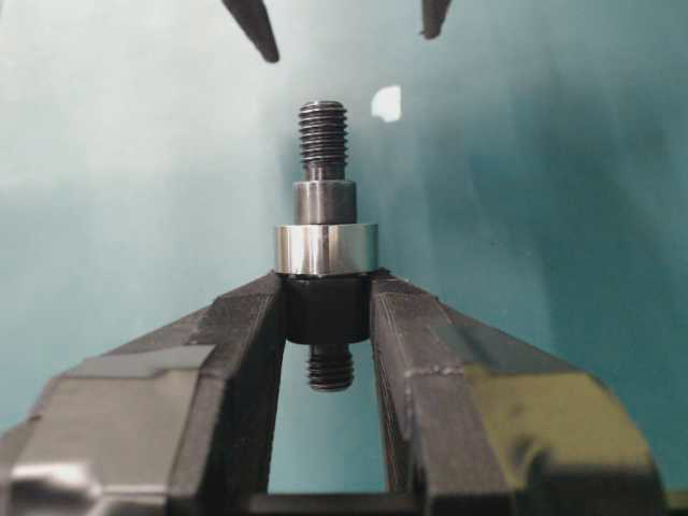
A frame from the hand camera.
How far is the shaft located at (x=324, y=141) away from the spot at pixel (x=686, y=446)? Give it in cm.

15 cm

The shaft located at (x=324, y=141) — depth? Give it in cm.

16 cm

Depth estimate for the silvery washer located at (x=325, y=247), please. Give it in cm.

15 cm

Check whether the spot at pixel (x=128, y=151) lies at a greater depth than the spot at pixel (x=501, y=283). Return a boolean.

True

